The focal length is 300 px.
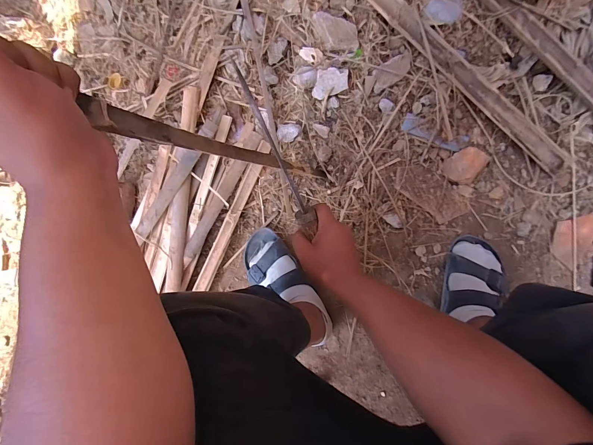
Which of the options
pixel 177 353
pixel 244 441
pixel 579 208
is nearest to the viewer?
pixel 177 353

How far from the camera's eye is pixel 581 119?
0.599 metres

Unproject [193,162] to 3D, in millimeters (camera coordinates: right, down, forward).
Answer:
(-223, -130, 651)

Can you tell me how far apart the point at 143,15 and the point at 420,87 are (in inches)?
27.21

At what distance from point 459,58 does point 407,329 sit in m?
0.555

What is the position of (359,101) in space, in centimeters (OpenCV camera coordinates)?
(13.7, -26.1, 64.8)

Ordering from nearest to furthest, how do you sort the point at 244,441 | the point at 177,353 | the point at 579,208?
the point at 177,353 → the point at 244,441 → the point at 579,208

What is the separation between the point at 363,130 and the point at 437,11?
258 millimetres

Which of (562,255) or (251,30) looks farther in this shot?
(251,30)

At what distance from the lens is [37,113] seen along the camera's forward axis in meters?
0.172

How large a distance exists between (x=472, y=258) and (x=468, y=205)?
0.111 m

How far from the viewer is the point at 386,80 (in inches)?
24.34

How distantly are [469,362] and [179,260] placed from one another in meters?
0.588

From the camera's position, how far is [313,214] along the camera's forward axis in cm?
43.1

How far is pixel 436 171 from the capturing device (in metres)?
0.625

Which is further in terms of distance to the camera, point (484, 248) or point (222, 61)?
point (222, 61)

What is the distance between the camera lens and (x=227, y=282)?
2.328 ft

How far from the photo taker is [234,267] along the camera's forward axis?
2.323 feet

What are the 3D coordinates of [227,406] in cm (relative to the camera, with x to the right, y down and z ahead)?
(-6.4, 17.1, 27.9)

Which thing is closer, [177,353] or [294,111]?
[177,353]

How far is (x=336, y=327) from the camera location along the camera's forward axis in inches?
26.10

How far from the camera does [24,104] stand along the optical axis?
167mm

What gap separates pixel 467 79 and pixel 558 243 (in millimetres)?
368
